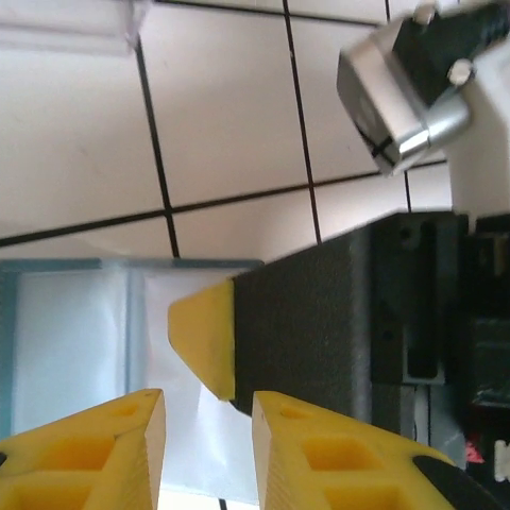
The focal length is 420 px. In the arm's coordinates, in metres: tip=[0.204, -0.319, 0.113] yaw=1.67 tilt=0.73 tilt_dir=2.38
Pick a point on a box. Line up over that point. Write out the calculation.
Box: at (3, 27)
Where the gripper would land: (72, 335)
Gap right in the picture ≈ -0.027 m
Gap up in the picture ≈ 0.124 m
Picture right, in the arm's axes = (cos(yaw), sin(yaw)) = (cos(1.67), sin(1.67)) = (-0.099, 0.995)
Picture up, in the arm's axes = (-sin(yaw), cos(yaw)) = (-0.995, -0.099)
Move = gap right × picture right + gap up × picture up = -0.027 × (-0.099, 0.995) + 0.124 × (-0.995, -0.099) = (-0.121, -0.039) m
Goal = tip + move = (0.204, -0.319) + (-0.121, -0.039) = (0.083, -0.358) m
Length of the move = √((-0.121)² + (-0.039)²) = 0.127 m
Lined up before moving (within 0.02 m)? 0.127 ≥ 0.02, so no
